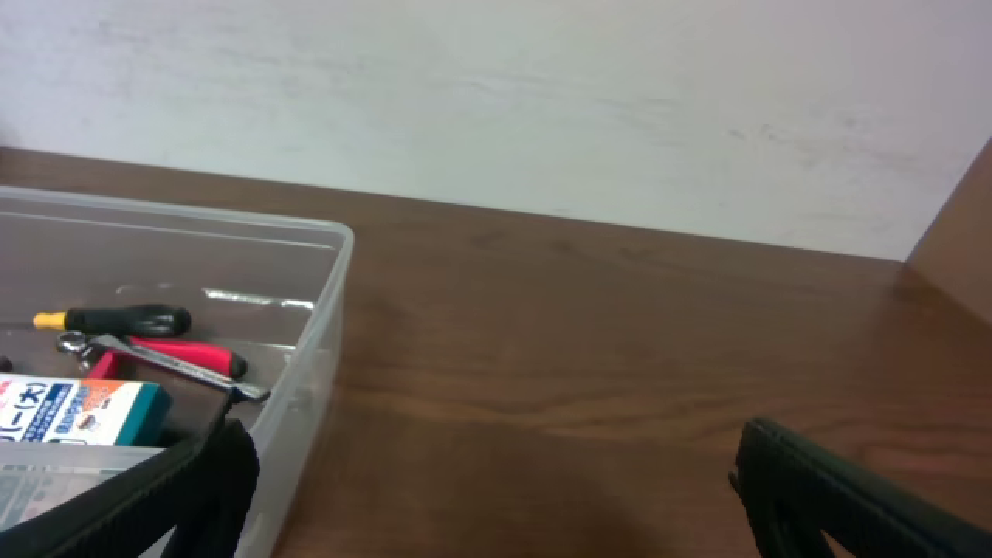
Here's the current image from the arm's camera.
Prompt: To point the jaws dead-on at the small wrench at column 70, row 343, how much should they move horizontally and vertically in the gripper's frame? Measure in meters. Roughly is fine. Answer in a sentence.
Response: The alignment correction needed for the small wrench at column 70, row 343 in the tool frame is 0.26 m left and 0.10 m down.

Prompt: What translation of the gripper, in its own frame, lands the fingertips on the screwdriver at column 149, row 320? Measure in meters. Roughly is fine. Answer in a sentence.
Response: Measured from the fingertips in the gripper frame, the screwdriver at column 149, row 320 lies 0.22 m left, 0.09 m down and 0.21 m forward.

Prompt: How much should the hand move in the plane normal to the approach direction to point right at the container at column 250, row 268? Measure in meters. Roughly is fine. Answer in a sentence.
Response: To center the container at column 250, row 268 on the tool axis, the gripper moves 0.16 m left and 0.06 m down.

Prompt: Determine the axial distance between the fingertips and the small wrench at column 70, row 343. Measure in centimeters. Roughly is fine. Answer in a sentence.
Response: Only counting the approach direction, the small wrench at column 70, row 343 is forward of the fingertip plane by 19 cm.

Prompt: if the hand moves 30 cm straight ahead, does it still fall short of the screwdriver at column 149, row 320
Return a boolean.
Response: False

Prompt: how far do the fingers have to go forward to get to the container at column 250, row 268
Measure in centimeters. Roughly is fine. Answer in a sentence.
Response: Along the tool axis, the container at column 250, row 268 sits beyond the tool tip by 23 cm.

